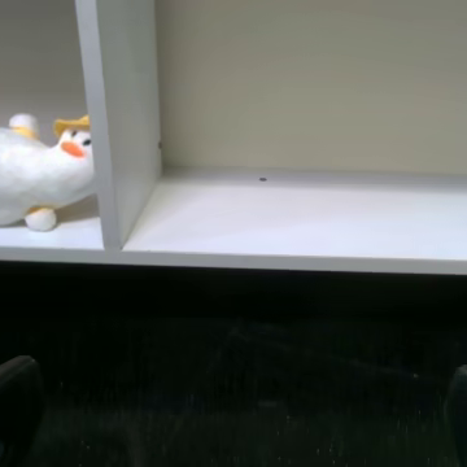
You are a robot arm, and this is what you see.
- sideways offset of the white divider at (x=121, y=118) from fingertips (inches; count right as positive): -3.8
- the white divider at (x=121, y=118) depth value (inches): 12.2
